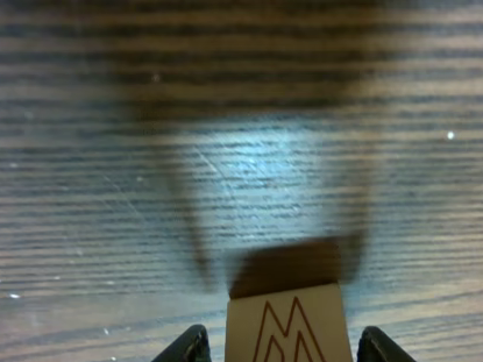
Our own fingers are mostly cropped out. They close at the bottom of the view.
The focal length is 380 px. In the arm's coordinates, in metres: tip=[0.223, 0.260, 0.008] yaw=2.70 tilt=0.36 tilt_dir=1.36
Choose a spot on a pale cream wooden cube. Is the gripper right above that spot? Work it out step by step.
Pale cream wooden cube: at (289, 354)
Spot straight below the gripper: (280, 346)
Gap right in the image ≈ 0.001 m
Gap up in the image ≈ 0.004 m
Image right, in the arm's axes = (cos(yaw), sin(yaw)) = (cos(2.70), sin(2.70)) = (-0.904, 0.427)
Image up, in the arm's axes = (-sin(yaw), cos(yaw)) = (-0.427, -0.904)
Move = gap right · image right + gap up · image up = 0.001 · (-0.904, 0.427) + 0.004 · (-0.427, -0.904) = (-0.003, -0.003) m
New position = tip + move = (0.223, 0.260) + (-0.003, -0.003) = (0.220, 0.257) m
Length of the move = √((-0.003)² + (-0.003)²) = 0.004 m
Lined up (within 0.02 m)? 0.004 < 0.02, so yes
